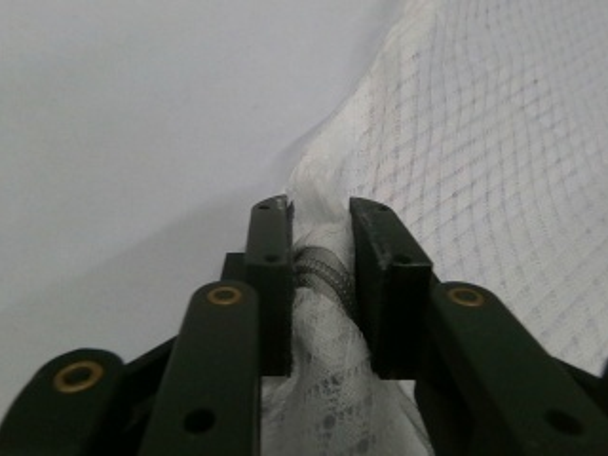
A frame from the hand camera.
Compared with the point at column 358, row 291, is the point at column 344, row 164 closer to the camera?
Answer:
no
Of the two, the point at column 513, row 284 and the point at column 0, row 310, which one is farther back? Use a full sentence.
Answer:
Of the point at column 513, row 284 and the point at column 0, row 310, the more remote from the camera is the point at column 513, row 284.
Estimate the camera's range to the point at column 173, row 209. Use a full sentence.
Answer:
From the viewpoint of this photo, the point at column 173, row 209 is 122 millimetres away.
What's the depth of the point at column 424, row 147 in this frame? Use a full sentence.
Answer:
The point at column 424, row 147 lies at roughly 155 millimetres from the camera.
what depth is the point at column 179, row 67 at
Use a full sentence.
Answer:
Seen from the camera, the point at column 179, row 67 lies at a depth of 138 millimetres.
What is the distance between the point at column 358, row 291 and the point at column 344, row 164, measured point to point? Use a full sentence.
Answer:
A straight line from the point at column 358, row 291 to the point at column 344, row 164 would be 55 millimetres long.
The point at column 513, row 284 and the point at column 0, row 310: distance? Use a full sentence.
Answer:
From the point at column 513, row 284 to the point at column 0, row 310 it is 150 millimetres.
